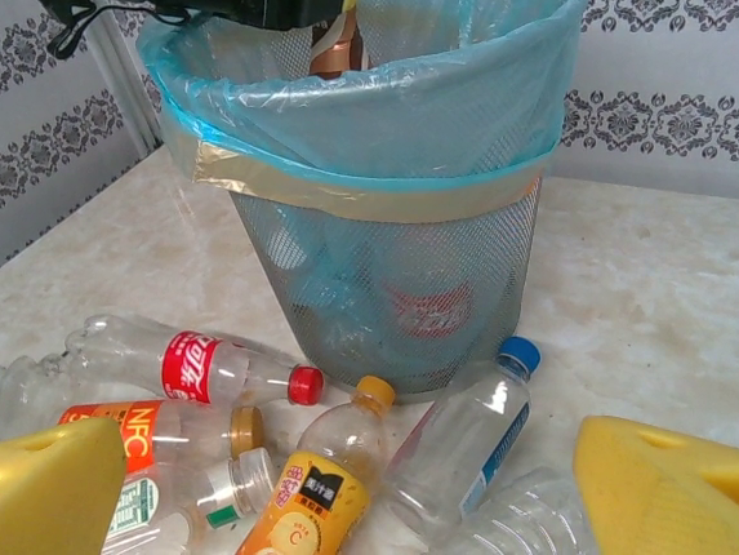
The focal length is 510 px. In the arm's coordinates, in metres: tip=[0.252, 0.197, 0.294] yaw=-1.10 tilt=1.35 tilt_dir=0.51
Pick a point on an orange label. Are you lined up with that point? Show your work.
Orange label: at (134, 416)
Spot straight below the gripper: below the picture
Error right in the picture: about -0.200 m
Error up in the picture: about 0.168 m
Picture right, in the arm's axes = (cos(yaw), sin(yaw)) = (cos(-1.10), sin(-1.10)) = (0.454, -0.891)
Picture up, in the arm's axes = (-sin(yaw), cos(yaw)) = (0.891, 0.454)
Move = error right * picture right + error up * picture up = -0.200 * (0.454, -0.891) + 0.168 * (0.891, 0.454) = (0.059, 0.254) m
Goal = tip + move = (0.252, 0.197) + (0.059, 0.254) = (0.311, 0.451) m
Distance to move = sqrt(0.059^2 + 0.254^2) = 0.261 m
Lined up (within 0.02 m)? 0.261 >= 0.02, so no
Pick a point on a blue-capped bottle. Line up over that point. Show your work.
Blue-capped bottle: at (441, 471)
Spot straight below the gripper: below the picture
Error right in the picture: about 0.021 m
Error up in the picture: about 0.120 m
Picture right, in the arm's axes = (cos(yaw), sin(yaw)) = (cos(-1.10), sin(-1.10)) = (0.454, -0.891)
Picture up, in the arm's axes = (-sin(yaw), cos(yaw)) = (0.891, 0.454)
Move = error right * picture right + error up * picture up = 0.021 * (0.454, -0.891) + 0.120 * (0.891, 0.454) = (0.116, 0.036) m
Goal = tip + move = (0.252, 0.197) + (0.116, 0.036) = (0.368, 0.233) m
Distance to move = sqrt(0.116^2 + 0.036^2) = 0.121 m
Lined up before moving (within 0.02 m)? 0.121 >= 0.02, so no
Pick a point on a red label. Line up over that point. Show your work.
Red label: at (439, 315)
Spot straight below the gripper: below the picture
Error right in the picture: about 0.035 m
Error up in the picture: about 0.201 m
Picture right, in the arm's axes = (cos(yaw), sin(yaw)) = (cos(-1.10), sin(-1.10)) = (0.454, -0.891)
Picture up, in the arm's axes = (-sin(yaw), cos(yaw)) = (0.891, 0.454)
Move = error right * picture right + error up * picture up = 0.035 * (0.454, -0.891) + 0.201 * (0.891, 0.454) = (0.195, 0.060) m
Goal = tip + move = (0.252, 0.197) + (0.195, 0.060) = (0.447, 0.257) m
Distance to move = sqrt(0.195^2 + 0.060^2) = 0.204 m
Lined up before moving (within 0.02 m)? 0.204 >= 0.02, so no
